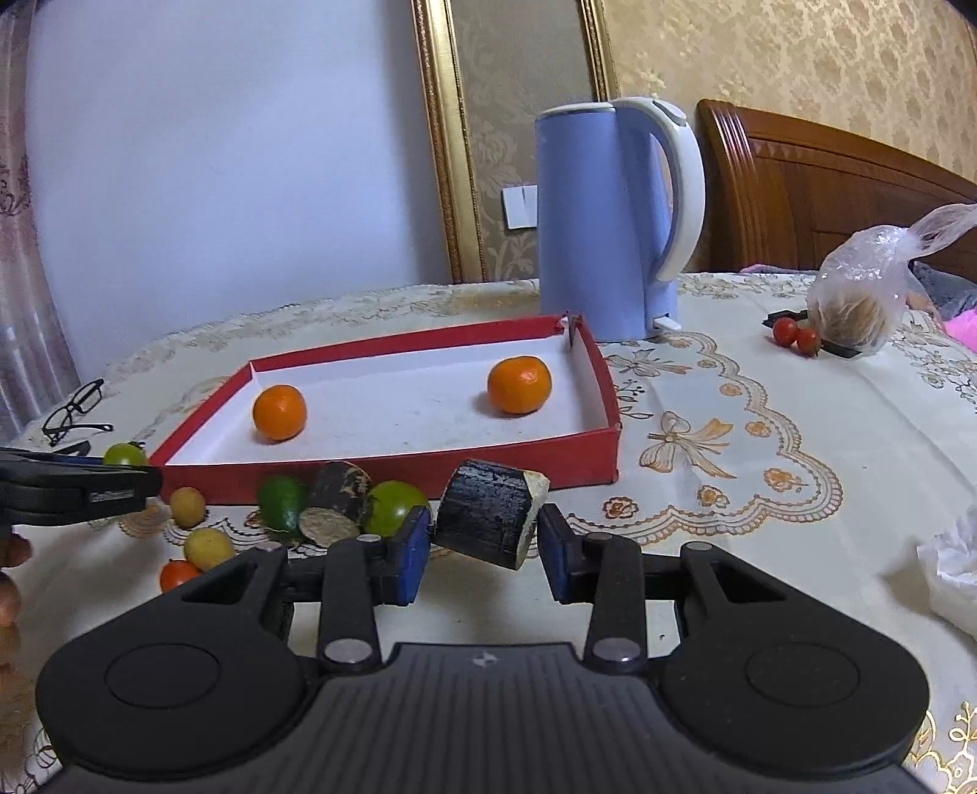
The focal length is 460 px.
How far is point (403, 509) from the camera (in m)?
0.21
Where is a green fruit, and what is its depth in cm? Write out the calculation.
Location: (391, 500)
Endpoints: (362, 526), (415, 488)
Size in the image = sqrt((415 - 362)^2 + (526 - 488)^2) = 65 px
Real size ≈ 3.1 cm
Depth = focal length * real size / size in the image = 460 * 3.1 / 65 = 21.9 cm
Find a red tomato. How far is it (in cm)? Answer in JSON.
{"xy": [177, 571], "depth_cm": 18.2}
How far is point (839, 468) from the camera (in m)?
0.21
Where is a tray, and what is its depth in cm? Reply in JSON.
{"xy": [402, 406], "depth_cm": 35.1}
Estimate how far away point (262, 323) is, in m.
0.70
